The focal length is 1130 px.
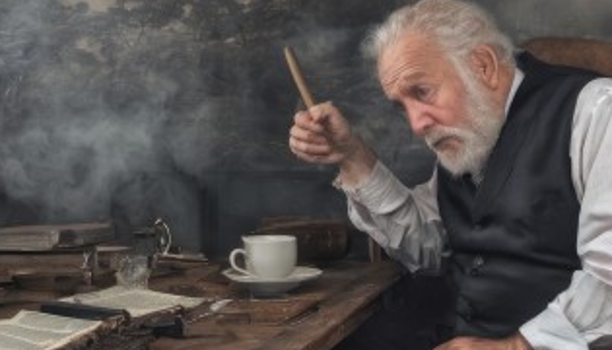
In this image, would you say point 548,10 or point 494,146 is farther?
point 548,10

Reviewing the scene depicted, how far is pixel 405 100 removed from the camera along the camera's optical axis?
310 centimetres

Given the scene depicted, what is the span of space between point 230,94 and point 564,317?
8.06 feet

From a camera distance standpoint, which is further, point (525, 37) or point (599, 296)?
point (525, 37)

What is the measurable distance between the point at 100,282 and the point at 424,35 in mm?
1181

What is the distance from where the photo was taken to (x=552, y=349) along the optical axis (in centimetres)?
260

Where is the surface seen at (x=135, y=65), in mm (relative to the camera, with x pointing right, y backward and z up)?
(-751, -4938, 483)

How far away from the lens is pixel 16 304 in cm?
291

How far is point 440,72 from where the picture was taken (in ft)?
10.0

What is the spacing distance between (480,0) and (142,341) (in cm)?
261

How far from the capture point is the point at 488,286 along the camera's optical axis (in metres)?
2.90

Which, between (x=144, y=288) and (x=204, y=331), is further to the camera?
(x=144, y=288)

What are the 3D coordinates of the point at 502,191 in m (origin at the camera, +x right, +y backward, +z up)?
(0.49, -2.88, -0.04)

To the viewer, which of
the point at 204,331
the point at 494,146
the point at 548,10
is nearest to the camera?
the point at 204,331

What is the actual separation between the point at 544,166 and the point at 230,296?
35.0 inches

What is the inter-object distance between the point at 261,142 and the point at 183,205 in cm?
45

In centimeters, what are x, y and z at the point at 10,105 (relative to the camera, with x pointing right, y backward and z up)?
(-135, -510, 32)

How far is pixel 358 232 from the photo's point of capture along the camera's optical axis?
463 cm

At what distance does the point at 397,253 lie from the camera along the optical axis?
11.7 ft

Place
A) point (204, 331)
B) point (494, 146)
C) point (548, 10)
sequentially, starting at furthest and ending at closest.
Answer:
point (548, 10) > point (494, 146) > point (204, 331)

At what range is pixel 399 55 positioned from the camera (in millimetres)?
3058

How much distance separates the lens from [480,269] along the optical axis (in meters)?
2.95

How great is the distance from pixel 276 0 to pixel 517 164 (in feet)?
6.83
